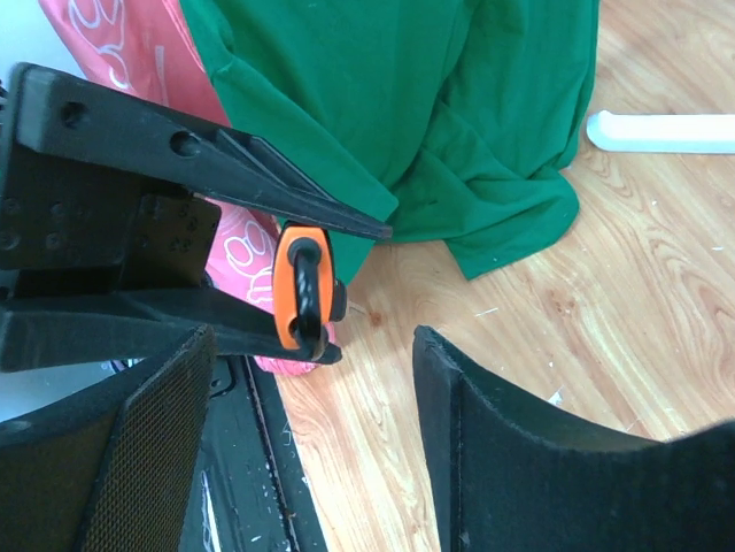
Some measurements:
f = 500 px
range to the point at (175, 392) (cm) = 10.4
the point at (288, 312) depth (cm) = 16.3
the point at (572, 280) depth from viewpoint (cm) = 46.0
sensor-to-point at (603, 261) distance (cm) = 46.1
